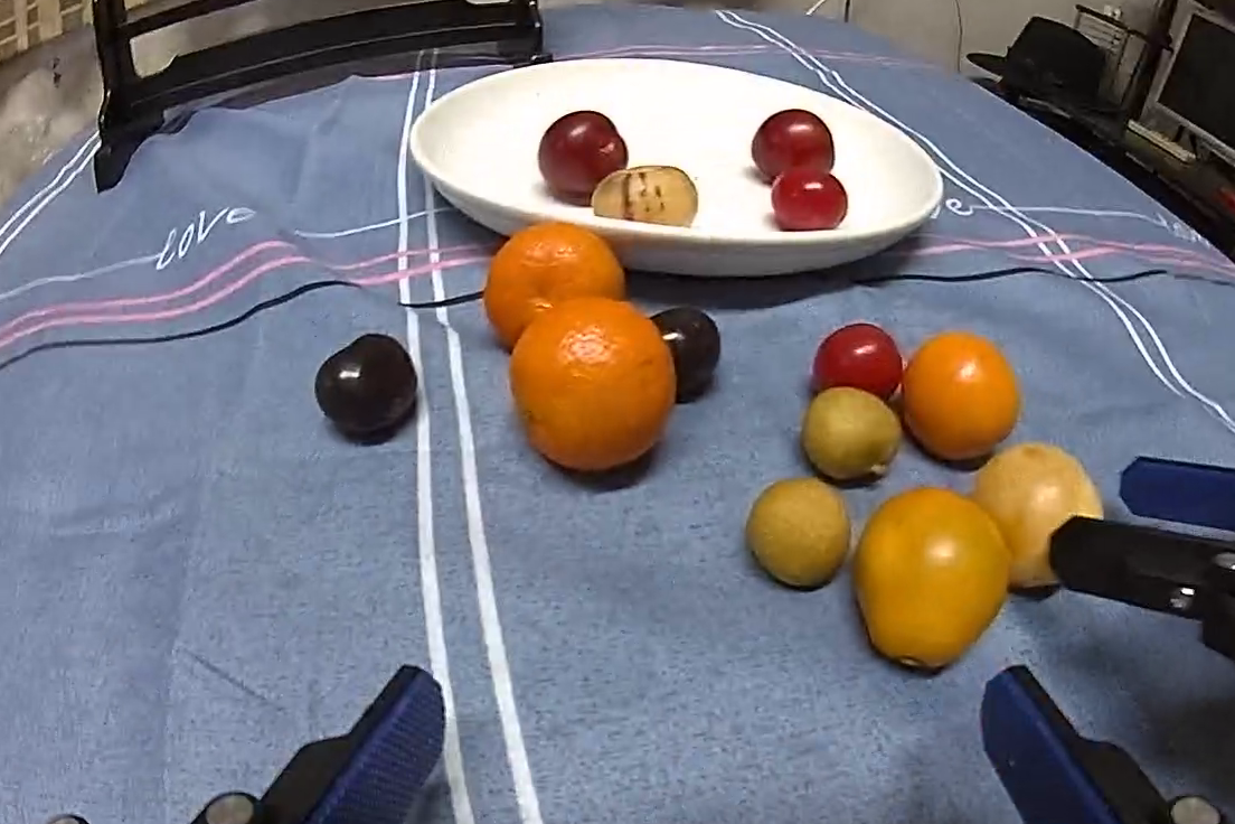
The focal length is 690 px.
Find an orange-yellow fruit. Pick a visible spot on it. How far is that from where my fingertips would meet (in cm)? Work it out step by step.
Where the fingertips would meet: at (709, 656), depth ≈ 13.1 cm
Orange-yellow fruit: at (588, 370), depth ≈ 16.1 cm
Ahead = object depth − fingertip depth = 16.1 − 13.1 = 3.0 cm
Right of the fingertips ≈ -2.9 cm
Down from the fingertips ≈ -6.0 cm
Distance = √(ahead² + right² + down²) = √(3.0² + (-2.9)² + (-6.0)²) = 7.3 cm
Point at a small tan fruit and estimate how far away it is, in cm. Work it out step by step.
Pixel: (800, 531)
Opposite edges: (755, 501), (843, 560)
Size in pixels = √((843 − 755)² + (560 − 501)²) = 106 px
Actual size ≈ 2.5 cm
Distance from the camera = focal length × actual size / size in pixels = 690 × 2.5 / 106 = 16.3 cm
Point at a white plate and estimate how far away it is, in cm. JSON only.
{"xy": [695, 116], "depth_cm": 36.9}
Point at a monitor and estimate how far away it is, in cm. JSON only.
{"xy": [1228, 86], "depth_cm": 97.5}
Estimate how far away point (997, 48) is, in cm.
119.2
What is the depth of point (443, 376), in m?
0.200
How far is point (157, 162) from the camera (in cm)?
31.7
